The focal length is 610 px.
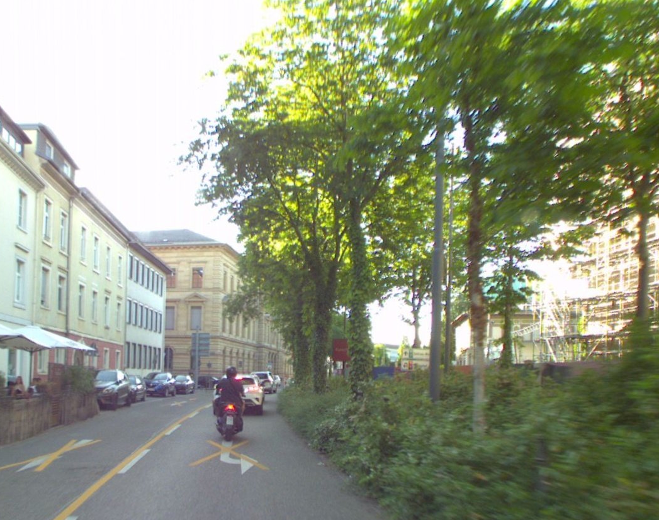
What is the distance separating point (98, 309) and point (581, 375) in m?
33.6

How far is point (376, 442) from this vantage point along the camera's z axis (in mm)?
7709

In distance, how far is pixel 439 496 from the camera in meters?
5.23

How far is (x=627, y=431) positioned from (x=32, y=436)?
12843mm

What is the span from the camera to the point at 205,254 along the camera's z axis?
7107 centimetres

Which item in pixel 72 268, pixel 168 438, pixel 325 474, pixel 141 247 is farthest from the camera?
pixel 141 247

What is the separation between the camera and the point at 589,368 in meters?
8.59

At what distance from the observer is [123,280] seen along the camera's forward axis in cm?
4379

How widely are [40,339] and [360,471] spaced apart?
530 inches

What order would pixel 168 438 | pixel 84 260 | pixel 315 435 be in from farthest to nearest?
pixel 84 260 > pixel 168 438 > pixel 315 435

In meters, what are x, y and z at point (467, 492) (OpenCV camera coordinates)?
(1.05, 1.84, 5.10)

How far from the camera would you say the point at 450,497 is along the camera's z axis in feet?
17.9

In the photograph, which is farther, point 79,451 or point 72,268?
point 72,268

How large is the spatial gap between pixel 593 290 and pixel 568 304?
17.5 ft

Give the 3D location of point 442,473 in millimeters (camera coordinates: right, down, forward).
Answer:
(996, 1981, 5968)

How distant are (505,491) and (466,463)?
0.41m

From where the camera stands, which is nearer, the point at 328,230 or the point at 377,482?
the point at 377,482

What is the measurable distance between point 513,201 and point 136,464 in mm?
6581

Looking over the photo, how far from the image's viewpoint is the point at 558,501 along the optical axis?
15.3 ft

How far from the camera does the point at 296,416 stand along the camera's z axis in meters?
15.3

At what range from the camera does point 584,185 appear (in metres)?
7.96

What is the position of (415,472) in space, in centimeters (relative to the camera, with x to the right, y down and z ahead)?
(77, 201, 602)

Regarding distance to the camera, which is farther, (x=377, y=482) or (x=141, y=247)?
(x=141, y=247)
